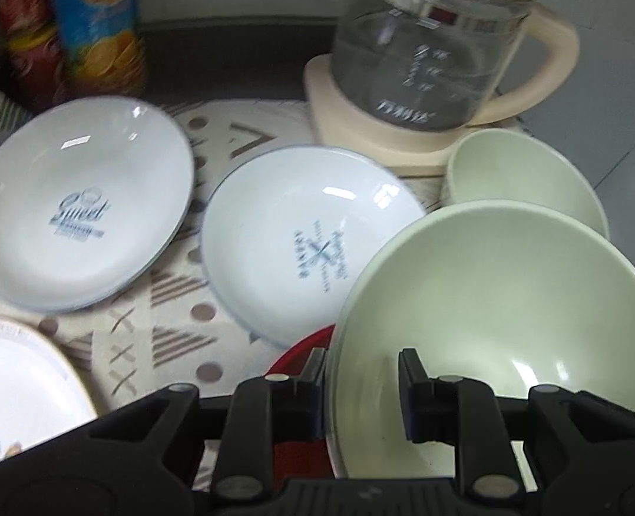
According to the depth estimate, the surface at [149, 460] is 7 cm from the camera.
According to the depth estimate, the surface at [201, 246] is 29 cm from the camera.
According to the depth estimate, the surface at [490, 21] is 26 cm from the camera.
